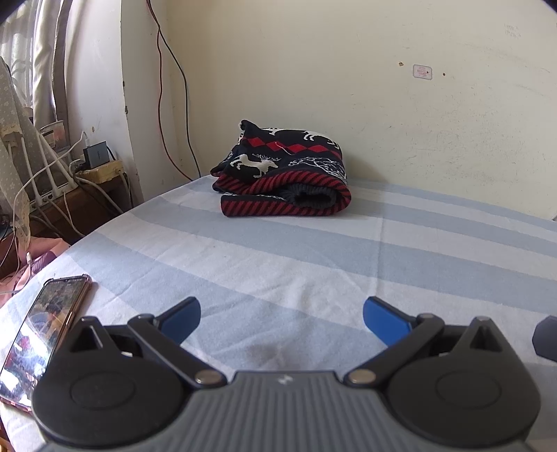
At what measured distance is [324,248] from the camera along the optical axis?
27.1 cm

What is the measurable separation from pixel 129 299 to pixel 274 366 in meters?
0.153

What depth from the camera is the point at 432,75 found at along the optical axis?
347 mm

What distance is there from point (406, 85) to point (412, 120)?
2.79 inches

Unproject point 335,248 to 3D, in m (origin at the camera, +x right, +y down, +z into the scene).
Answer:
(0.054, 0.014, 0.270)

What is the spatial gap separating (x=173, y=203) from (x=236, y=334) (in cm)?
30.7

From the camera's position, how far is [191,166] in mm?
707

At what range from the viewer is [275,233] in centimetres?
30.4

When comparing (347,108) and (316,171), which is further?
(347,108)

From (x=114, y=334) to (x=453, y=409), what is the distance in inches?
4.42

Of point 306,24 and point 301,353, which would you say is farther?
point 306,24

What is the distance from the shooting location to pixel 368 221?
0.320 m

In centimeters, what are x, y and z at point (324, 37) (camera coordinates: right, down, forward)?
(8.0, -39.2, 39.6)

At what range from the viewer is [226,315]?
0.192 m

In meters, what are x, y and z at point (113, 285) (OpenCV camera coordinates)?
(-0.178, 0.052, 0.225)

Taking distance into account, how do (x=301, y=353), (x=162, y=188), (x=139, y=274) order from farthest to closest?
(x=162, y=188) → (x=139, y=274) → (x=301, y=353)

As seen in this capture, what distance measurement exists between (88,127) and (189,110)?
0.352 meters

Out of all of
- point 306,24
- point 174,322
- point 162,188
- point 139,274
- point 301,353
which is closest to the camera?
point 174,322

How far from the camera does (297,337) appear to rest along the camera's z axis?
0.172 metres

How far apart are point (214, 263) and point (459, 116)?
480 mm

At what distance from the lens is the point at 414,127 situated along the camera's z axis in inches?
16.37

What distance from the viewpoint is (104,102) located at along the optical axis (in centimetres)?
50.8

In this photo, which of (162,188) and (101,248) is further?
(162,188)
